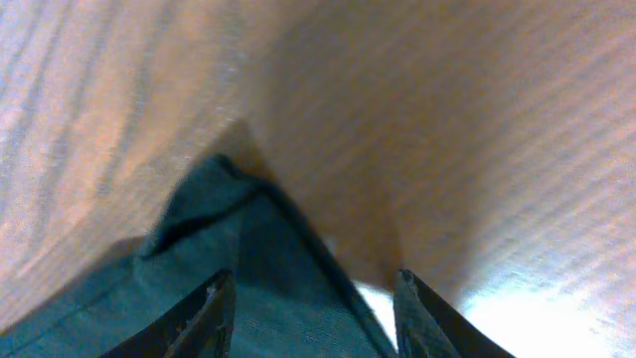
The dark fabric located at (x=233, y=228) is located 3.3cm from the end effector's fingertips.
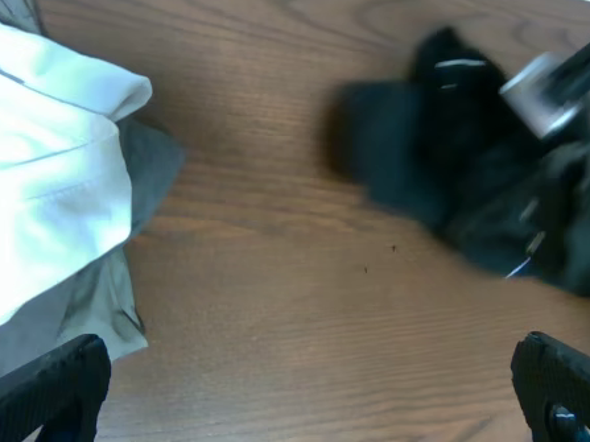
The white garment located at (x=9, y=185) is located 17.3cm from the end effector's fingertips.
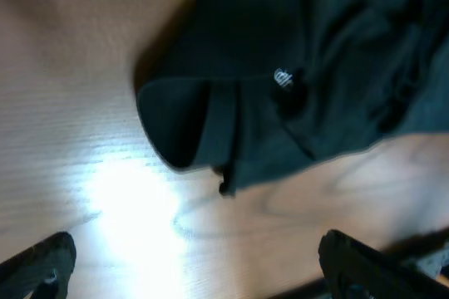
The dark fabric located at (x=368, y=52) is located 26.1cm from the end effector's fingertips.
